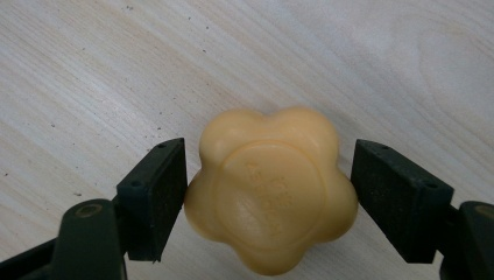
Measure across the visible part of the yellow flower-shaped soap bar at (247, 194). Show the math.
True span ≈ 4.8 cm
Edges: (187, 214), (336, 166)
Apparent span = sqrt((336 - 187)^2 + (214 - 166)^2) = 157 px
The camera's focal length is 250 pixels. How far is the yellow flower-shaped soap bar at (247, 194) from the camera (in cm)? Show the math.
Distance from the camera = focal length * true span / apparent span = 250 * 4.8 / 157 = 7.6 cm
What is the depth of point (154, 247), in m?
0.066
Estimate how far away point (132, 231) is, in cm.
6.5
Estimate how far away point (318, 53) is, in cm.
11.4
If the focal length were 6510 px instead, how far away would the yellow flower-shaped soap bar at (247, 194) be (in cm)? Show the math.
Distance from the camera = focal length * true span / apparent span = 6510 * 4.8 / 157 = 199.0 cm
